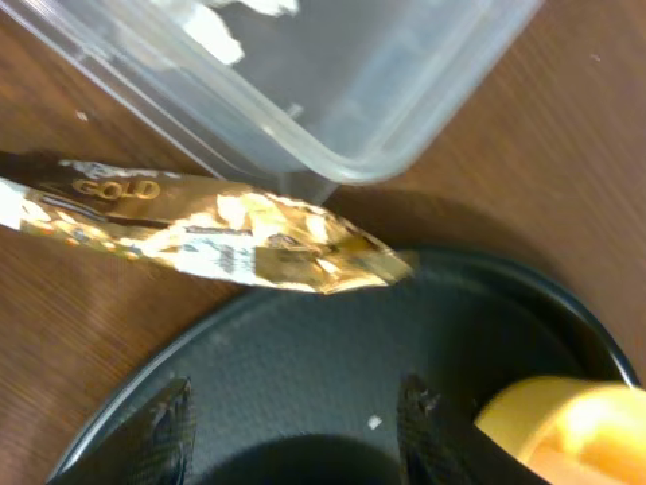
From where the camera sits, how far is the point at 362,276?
17.7 cm

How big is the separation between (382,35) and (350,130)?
5.1cm

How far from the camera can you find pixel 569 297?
250 millimetres

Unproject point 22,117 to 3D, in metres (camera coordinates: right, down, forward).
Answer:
(-0.124, -0.051, 0.172)

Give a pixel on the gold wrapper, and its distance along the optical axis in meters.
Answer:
(205,236), 0.159 meters

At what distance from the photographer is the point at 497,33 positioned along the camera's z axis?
0.127m

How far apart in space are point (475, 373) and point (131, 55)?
23.6cm

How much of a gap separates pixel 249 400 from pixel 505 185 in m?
0.183

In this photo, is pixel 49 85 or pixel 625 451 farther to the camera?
pixel 625 451

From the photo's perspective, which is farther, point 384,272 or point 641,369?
point 641,369

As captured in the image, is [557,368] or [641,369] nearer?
[557,368]

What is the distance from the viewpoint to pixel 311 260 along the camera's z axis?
0.557ft

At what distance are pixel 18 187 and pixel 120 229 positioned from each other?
0.119 feet

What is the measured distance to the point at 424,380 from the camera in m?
0.239

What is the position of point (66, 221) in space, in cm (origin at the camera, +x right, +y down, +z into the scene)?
(-9.1, -0.7, 14.9)

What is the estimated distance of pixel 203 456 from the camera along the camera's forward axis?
20.1cm

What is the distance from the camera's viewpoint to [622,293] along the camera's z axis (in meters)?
0.290

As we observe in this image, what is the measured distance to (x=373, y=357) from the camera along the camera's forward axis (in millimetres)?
228
